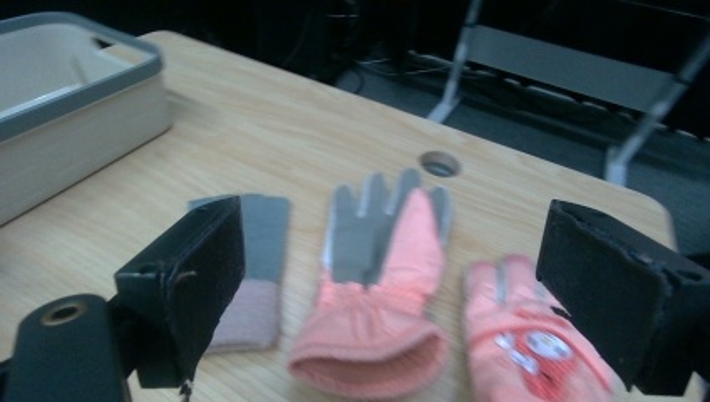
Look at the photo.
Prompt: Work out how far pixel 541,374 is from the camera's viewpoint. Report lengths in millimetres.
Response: 222 mm

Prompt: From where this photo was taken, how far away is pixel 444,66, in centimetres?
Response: 203 cm

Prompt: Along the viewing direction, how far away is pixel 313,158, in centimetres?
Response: 42 cm

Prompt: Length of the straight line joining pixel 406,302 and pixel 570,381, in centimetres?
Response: 11 cm

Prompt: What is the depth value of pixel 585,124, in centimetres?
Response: 174 cm

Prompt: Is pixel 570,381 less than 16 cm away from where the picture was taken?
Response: No

